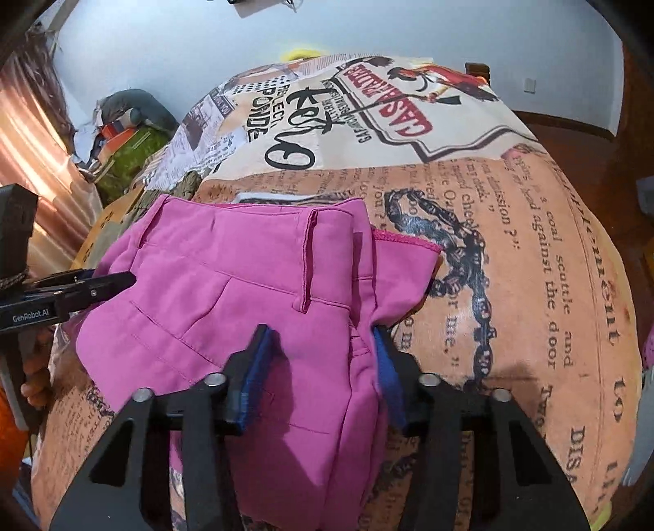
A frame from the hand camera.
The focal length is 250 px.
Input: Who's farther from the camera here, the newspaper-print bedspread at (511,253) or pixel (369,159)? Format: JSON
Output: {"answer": "pixel (369,159)"}
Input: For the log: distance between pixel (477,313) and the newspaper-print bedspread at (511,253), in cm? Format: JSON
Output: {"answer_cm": 3.8}
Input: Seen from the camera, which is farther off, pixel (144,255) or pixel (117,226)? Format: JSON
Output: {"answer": "pixel (117,226)"}
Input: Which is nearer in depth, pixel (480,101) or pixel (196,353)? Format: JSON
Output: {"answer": "pixel (196,353)"}
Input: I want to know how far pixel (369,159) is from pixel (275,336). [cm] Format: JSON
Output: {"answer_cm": 15.7}
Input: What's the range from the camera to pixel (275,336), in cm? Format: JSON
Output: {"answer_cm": 11.2}
